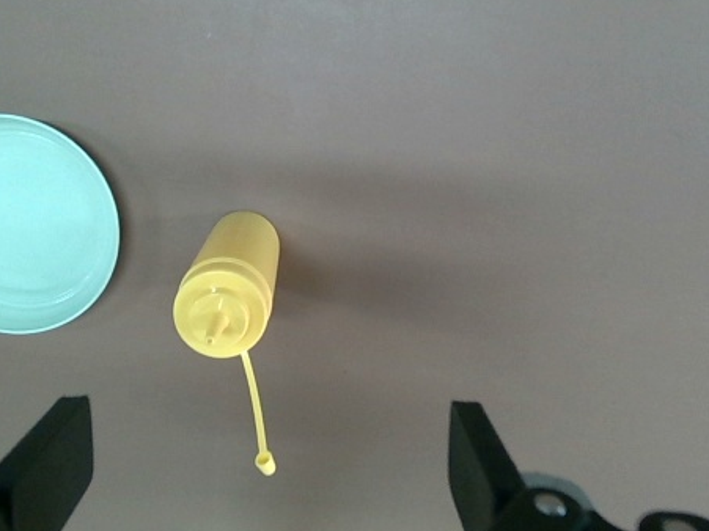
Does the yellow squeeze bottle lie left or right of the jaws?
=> left
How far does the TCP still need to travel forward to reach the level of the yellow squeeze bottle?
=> around 22.1 cm
